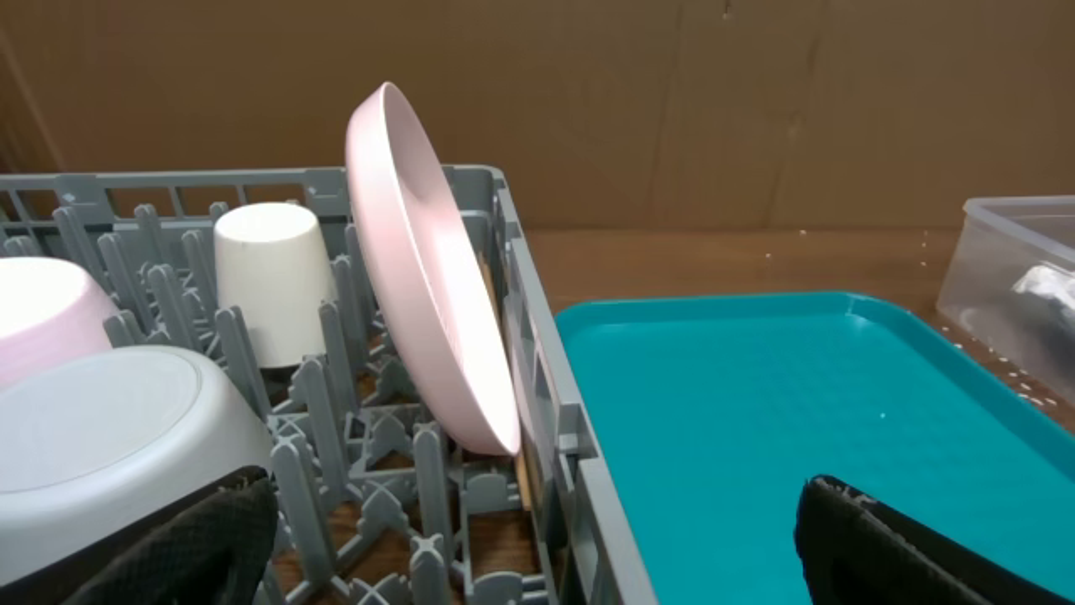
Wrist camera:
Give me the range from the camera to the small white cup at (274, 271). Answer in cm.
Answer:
31.1 cm
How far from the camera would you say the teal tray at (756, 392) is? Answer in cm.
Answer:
37.7 cm
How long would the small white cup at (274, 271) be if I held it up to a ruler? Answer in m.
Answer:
0.099 m
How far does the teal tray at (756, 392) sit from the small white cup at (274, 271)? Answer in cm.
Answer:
31.9 cm
